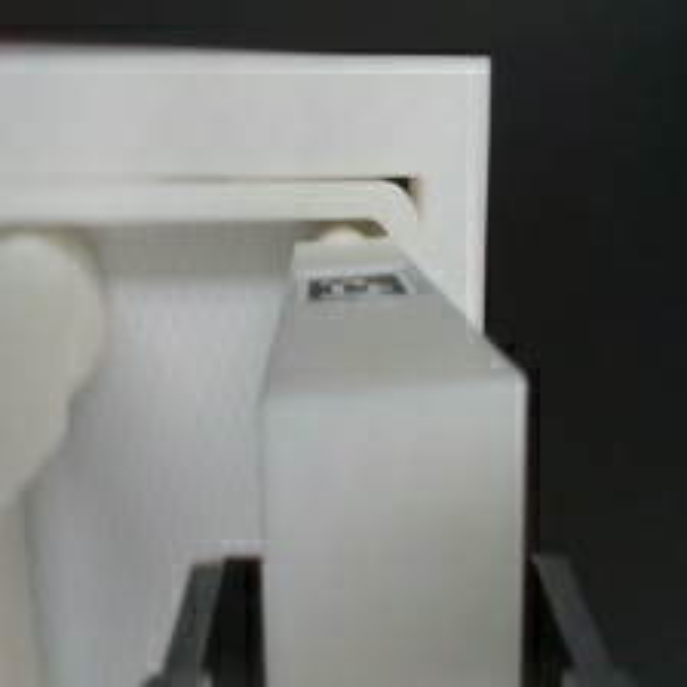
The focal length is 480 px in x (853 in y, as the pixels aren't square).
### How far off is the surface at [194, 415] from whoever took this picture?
Close to 186 mm.

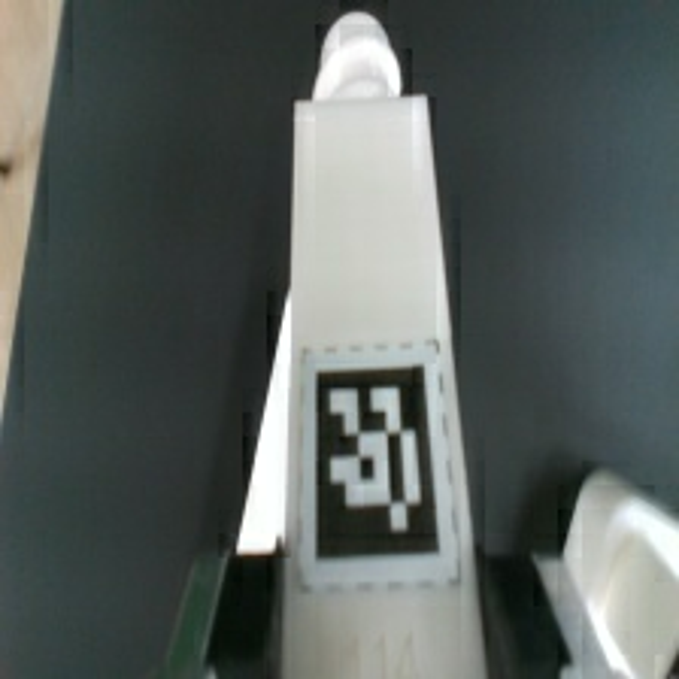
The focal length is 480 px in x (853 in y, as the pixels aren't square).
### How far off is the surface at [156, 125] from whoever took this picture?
Close to 251 mm.

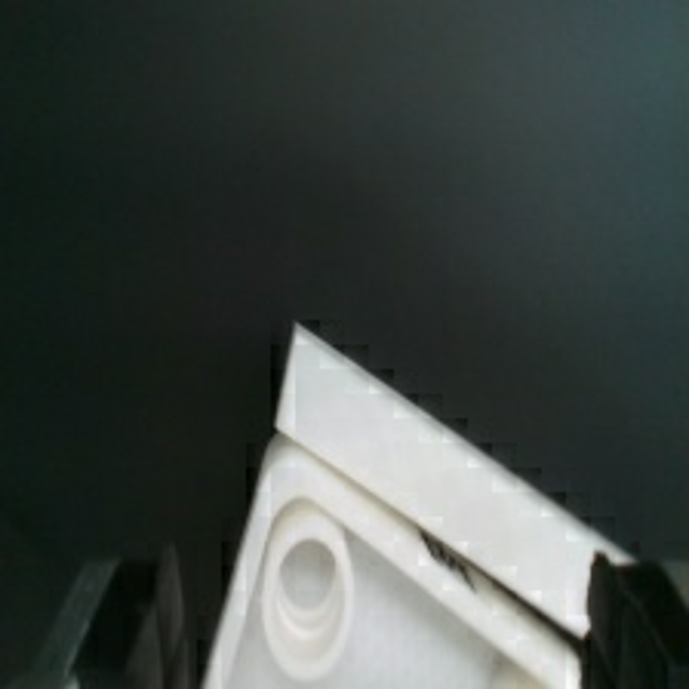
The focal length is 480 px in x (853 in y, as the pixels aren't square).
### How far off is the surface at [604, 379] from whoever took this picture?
Close to 217 mm.

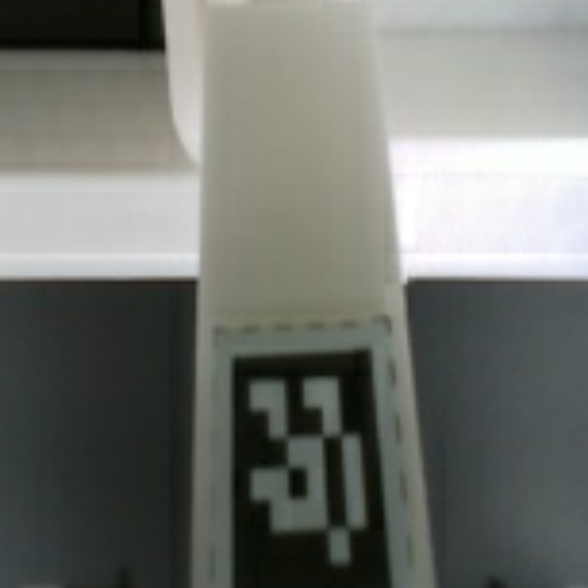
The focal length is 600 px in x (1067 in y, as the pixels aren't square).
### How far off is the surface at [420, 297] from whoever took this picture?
Close to 212 mm.

